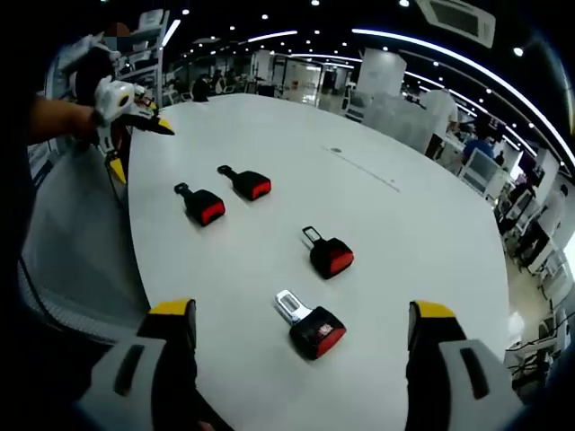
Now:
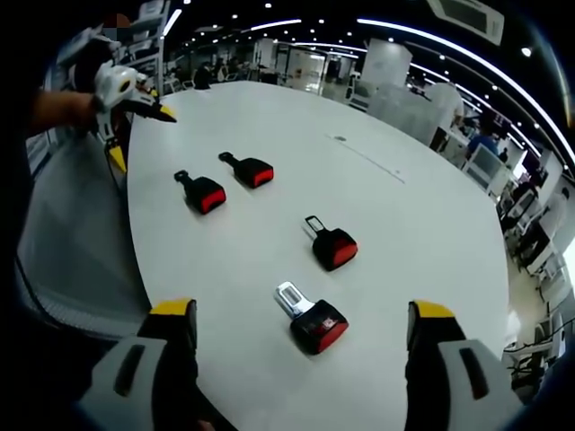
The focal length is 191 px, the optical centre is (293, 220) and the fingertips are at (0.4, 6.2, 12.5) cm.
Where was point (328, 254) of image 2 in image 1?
[325, 263]
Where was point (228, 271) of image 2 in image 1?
[228, 281]
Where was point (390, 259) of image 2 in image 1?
[385, 267]
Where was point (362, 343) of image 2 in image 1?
[360, 349]
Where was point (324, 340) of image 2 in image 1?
[322, 346]
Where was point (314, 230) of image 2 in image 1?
[310, 240]
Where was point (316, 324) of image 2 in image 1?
[315, 330]
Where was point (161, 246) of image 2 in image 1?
[162, 256]
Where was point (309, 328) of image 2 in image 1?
[308, 334]
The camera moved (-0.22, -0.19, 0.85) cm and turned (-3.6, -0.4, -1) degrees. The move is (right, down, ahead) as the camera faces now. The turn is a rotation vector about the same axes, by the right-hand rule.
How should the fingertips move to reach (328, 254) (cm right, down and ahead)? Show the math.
Match in image 1: (325, 263)
Lens distortion: small
Corrected for the turn = (325, 263) rotated by (3.6, 0.4, 1) degrees = (325, 251)
Shift in x = 325 - 328 = -3 px, too small to triangulate
Depth ≈ 23.2 cm
Right of the camera ≈ 4.4 cm
Down from the camera ≈ 4.3 cm
From the fingertips = (right, down, depth) - fingertips = (4.4, 4.3, 23.2) - (0.4, 6.2, 12.5) = (4.0, -1.9, 10.7) cm
If I closed now, would that point be between the fingertips? no
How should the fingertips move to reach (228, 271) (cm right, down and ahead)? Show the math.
Match in image 1: (228, 281)
Lens distortion: small
Corrected for the turn = (228, 281) rotated by (3.6, 0.4, 1) degrees = (230, 267)
Shift in y = 267 - 271 = -4 px, too small to triangulate
Depth ≈ 22.1 cm
Right of the camera ≈ -8.0 cm
Down from the camera ≈ 6.4 cm
From the fingertips = (right, down, depth) - fingertips = (-8.0, 6.4, 22.1) - (0.4, 6.2, 12.5) = (-8.4, 0.2, 9.6) cm
If I closed now, would that point be between the fingertips? no
